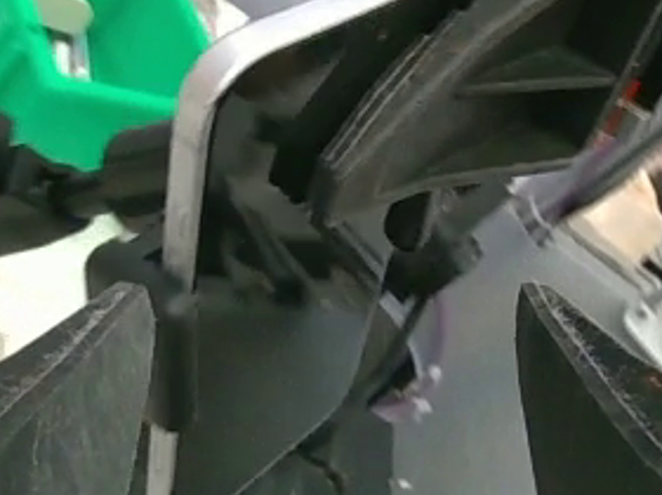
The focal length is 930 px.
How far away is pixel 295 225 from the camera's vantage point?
192 millimetres

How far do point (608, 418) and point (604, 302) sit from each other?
2.619ft

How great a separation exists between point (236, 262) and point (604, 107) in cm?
9.5

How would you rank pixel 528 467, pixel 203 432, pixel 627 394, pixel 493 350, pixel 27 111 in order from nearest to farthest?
pixel 627 394, pixel 203 432, pixel 27 111, pixel 528 467, pixel 493 350

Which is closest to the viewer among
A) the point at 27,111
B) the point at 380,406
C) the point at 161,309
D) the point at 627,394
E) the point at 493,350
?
the point at 627,394

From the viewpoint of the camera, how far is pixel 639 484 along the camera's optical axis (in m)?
0.080

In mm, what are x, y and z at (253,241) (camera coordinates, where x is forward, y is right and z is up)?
(180, -15, 1)

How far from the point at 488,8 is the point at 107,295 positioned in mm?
91

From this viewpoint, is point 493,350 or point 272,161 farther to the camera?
point 493,350

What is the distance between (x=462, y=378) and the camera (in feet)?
2.037

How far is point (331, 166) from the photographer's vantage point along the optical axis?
17.3 centimetres

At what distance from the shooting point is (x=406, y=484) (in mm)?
523

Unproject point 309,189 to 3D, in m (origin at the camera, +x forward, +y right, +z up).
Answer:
(0.178, -0.004, 0.011)

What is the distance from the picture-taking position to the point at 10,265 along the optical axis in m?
0.430

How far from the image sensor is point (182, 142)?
14.8cm

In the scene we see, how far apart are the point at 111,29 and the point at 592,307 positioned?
497 mm

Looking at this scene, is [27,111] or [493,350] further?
[493,350]

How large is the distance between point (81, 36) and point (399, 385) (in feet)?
0.914

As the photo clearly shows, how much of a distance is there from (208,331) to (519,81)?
0.271 ft

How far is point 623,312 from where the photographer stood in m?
0.870

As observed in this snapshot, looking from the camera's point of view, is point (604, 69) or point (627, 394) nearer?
point (627, 394)

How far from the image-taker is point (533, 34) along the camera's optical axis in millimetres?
197

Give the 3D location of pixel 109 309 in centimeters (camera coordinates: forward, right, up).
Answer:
(13.2, -3.1, -0.9)
